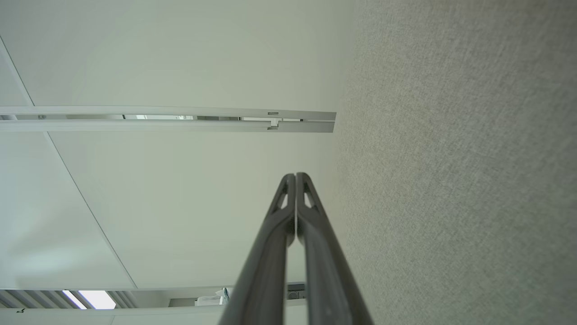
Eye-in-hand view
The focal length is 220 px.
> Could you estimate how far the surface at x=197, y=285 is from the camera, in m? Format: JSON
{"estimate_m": 1.23}
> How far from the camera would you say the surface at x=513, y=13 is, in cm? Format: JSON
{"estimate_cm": 11}
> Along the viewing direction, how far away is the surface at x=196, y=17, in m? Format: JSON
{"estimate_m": 0.59}
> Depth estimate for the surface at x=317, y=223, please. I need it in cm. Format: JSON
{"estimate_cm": 8}
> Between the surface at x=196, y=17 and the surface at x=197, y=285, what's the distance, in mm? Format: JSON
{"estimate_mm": 1290}
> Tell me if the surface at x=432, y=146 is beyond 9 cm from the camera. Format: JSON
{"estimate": true}
